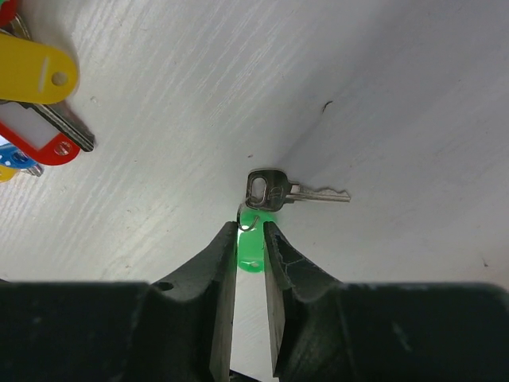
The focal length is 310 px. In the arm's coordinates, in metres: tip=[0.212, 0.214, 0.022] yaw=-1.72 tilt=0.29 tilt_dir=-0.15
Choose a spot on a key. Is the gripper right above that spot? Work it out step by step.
Key: at (269, 191)
Where the gripper would land: (250, 213)
Gap right in the image ≈ 0.008 m
Gap up in the image ≈ 0.013 m
Image right, in the arm's axes = (cos(yaw), sin(yaw)) = (cos(-1.72), sin(-1.72)) = (-0.149, -0.989)
Image up, in the arm's axes = (-sin(yaw), cos(yaw)) = (0.989, -0.149)
Move = gap right * image right + gap up * image up = 0.008 * (-0.149, -0.989) + 0.013 * (0.989, -0.149) = (0.012, -0.010) m
Target = tip + move = (0.212, 0.214) + (0.012, -0.010) = (0.224, 0.204) m
Distance to move = sqrt(0.012^2 + (-0.010)^2) = 0.016 m
Lined up (within 0.02 m)? 0.016 < 0.02, so yes
